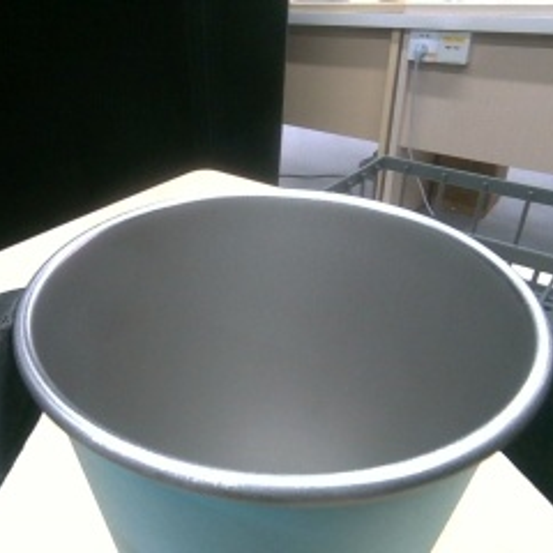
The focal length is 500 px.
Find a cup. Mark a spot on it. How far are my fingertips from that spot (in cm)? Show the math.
Where the fingertips would meet: at (248, 305), depth ≈ 11.2 cm
Cup: at (284, 346), depth ≈ 12.7 cm
Forward = object depth − fingertip depth = 12.7 − 11.2 = 1.5 cm
Right of the fingertips ≈ 1.0 cm
Down from the fingertips ≈ 1.1 cm
Distance = √(forward² + right² + down²) = √(1.5² + 1.0² + 1.1²) = 2.1 cm
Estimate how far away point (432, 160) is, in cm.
168.6
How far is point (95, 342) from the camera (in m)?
0.10
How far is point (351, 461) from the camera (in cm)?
11.7
